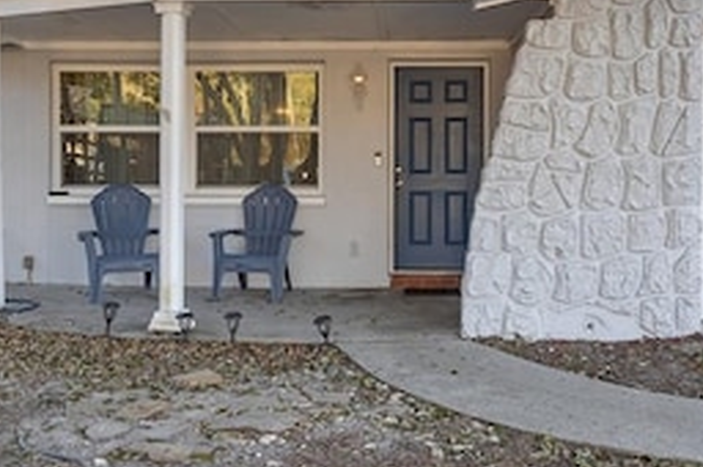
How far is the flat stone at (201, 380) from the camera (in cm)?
448.0
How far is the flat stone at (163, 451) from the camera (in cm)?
347.5
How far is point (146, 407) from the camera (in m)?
4.027
